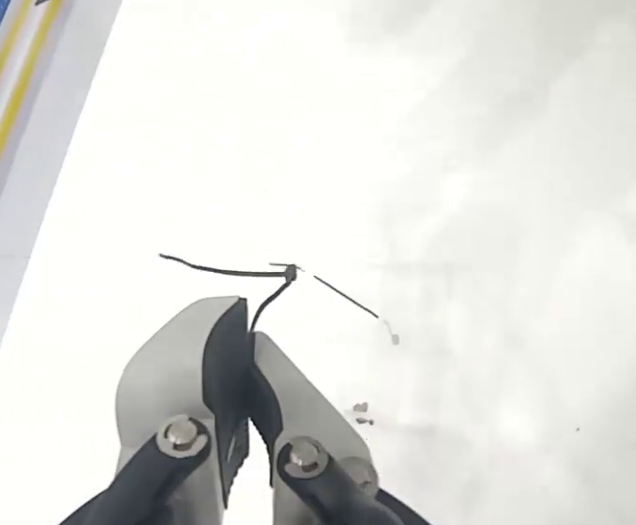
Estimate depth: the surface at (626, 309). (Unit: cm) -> 20.8 centimetres or so.
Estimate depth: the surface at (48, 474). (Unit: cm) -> 30.0 centimetres or so.
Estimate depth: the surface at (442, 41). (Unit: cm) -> 30.9 centimetres or so.
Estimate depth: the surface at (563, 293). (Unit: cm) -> 22.1 centimetres or so.
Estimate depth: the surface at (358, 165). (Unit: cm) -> 30.0 centimetres or so.
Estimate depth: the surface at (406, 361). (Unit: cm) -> 23.8 centimetres or so.
